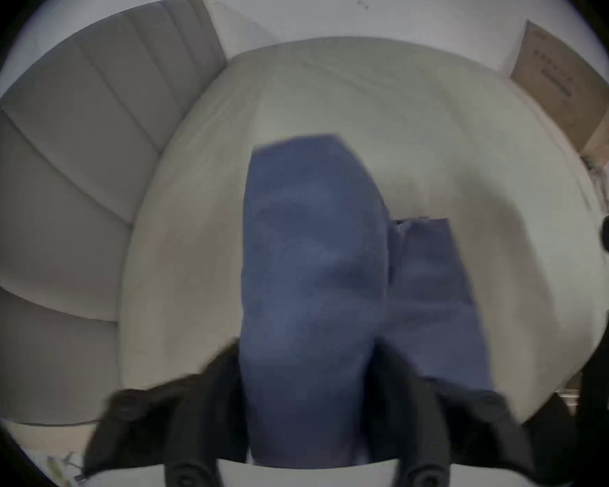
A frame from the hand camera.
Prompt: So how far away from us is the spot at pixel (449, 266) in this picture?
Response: It's 154 mm away.

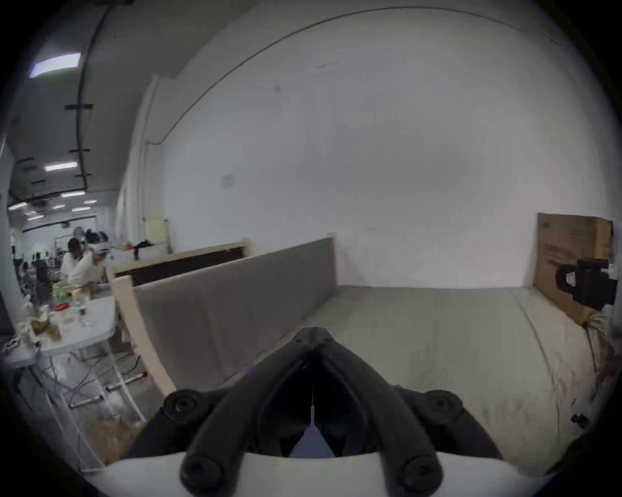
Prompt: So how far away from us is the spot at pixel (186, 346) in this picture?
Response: It's 353 mm away.

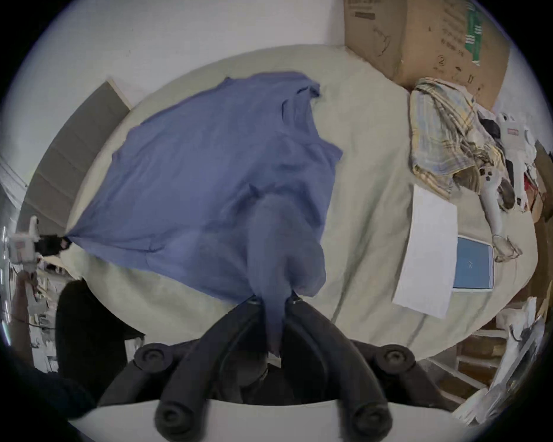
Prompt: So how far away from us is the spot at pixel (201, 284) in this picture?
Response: It's 171 mm away.

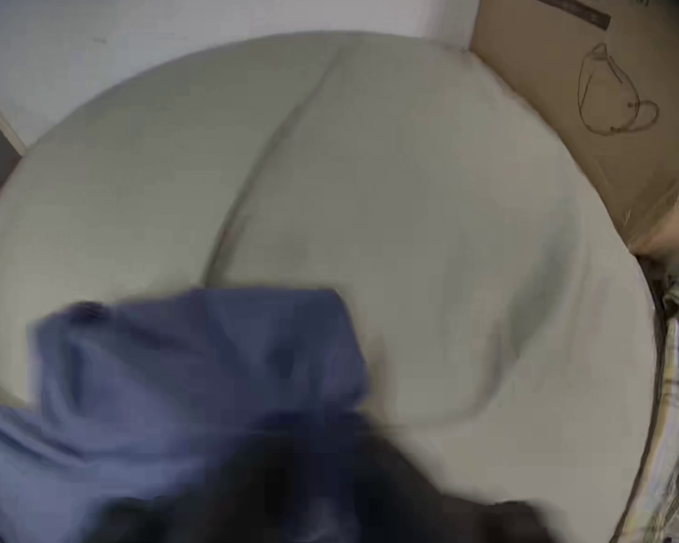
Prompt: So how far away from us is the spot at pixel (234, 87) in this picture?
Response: It's 230 mm away.

